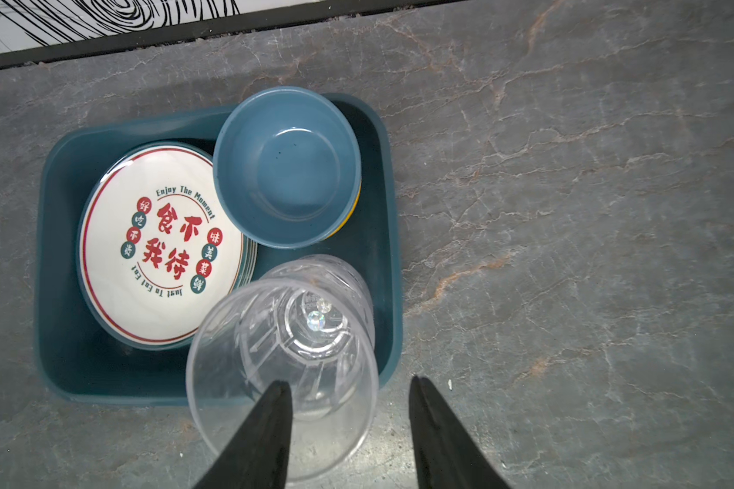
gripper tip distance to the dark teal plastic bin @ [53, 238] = 36.7 cm
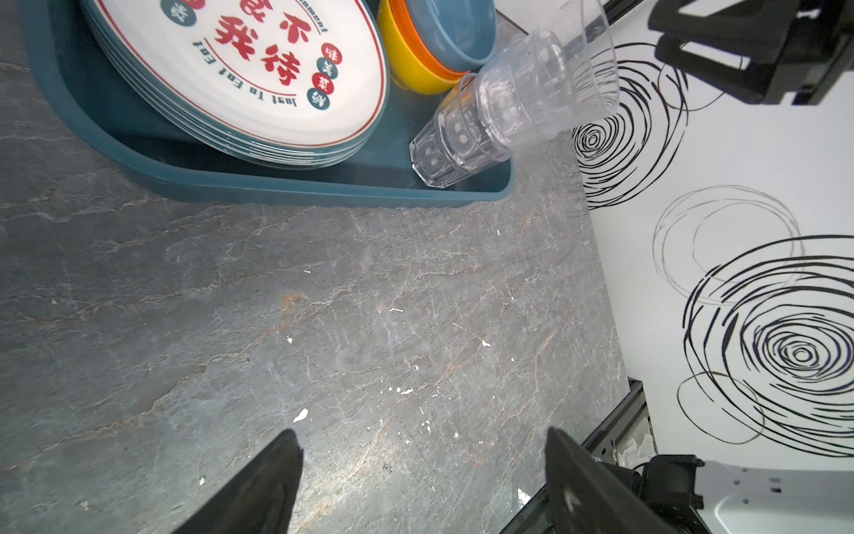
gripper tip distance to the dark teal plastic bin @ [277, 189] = 15.2 cm
